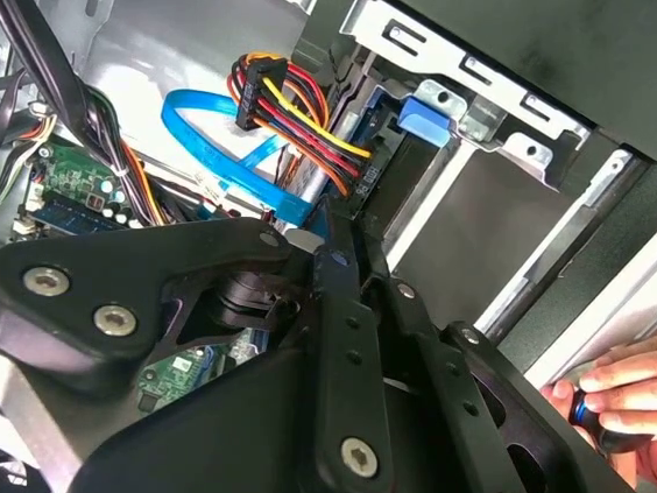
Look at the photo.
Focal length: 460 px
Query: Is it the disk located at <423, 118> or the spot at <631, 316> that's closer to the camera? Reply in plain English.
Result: The disk located at <423, 118> is closest.
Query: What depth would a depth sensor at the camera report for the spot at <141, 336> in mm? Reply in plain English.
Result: 71 mm.
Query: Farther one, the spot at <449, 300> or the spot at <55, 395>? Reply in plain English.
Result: That's the spot at <449, 300>.
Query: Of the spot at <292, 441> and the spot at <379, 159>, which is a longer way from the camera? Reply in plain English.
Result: The farther one is the spot at <379, 159>.
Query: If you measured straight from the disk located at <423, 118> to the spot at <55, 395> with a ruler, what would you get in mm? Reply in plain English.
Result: Just about 123 mm.
